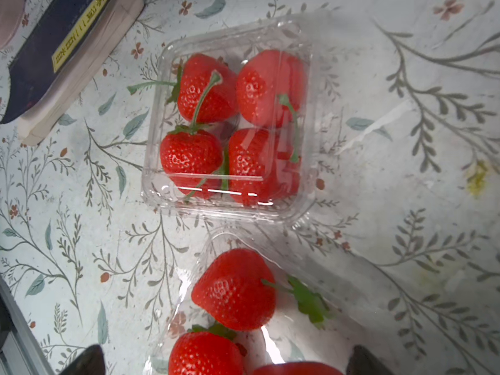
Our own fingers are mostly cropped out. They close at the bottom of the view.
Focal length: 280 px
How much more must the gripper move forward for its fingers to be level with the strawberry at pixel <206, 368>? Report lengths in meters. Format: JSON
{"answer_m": 0.025}

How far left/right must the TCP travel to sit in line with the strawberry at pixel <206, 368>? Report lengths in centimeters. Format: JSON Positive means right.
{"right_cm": -1.2}

